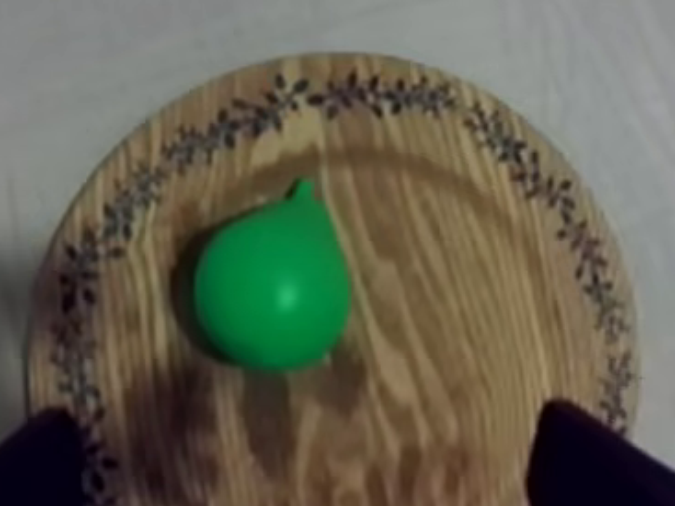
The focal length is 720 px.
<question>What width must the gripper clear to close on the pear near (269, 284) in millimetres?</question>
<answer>73 mm.</answer>
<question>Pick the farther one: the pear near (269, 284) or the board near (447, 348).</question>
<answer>The board.</answer>
